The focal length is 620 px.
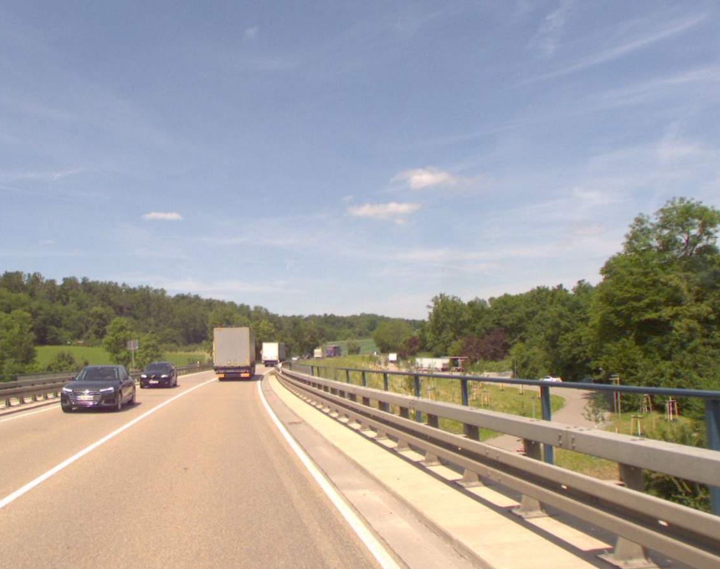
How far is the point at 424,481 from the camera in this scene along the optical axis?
24.1 ft

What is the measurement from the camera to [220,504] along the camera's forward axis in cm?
644

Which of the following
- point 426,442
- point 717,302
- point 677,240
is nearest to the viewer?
point 426,442

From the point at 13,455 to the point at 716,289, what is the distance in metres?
71.5

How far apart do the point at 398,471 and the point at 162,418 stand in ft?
31.8

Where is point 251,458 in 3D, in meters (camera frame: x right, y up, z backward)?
(-1.73, -2.68, -9.39)

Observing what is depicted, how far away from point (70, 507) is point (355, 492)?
322cm

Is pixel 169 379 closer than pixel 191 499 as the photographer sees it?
No

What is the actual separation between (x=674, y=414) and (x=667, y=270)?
16927 mm

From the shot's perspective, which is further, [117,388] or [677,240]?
[677,240]

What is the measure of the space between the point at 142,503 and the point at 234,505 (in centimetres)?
100

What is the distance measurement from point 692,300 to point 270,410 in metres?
60.8

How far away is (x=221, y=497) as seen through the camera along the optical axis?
261 inches

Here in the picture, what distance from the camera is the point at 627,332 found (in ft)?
227

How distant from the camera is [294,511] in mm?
6122

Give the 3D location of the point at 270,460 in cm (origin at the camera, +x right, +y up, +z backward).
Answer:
(-142, -264, -922)

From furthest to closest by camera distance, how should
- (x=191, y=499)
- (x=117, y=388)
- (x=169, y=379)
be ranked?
(x=169, y=379) > (x=117, y=388) > (x=191, y=499)

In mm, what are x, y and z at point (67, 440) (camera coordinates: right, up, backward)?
(-5773, -3001, -11075)

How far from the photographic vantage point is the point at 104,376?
20.4 m

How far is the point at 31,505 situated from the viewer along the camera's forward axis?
19.0 ft

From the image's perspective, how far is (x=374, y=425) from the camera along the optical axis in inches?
400

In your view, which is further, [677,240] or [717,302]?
[677,240]

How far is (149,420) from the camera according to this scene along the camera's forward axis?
15.1 metres
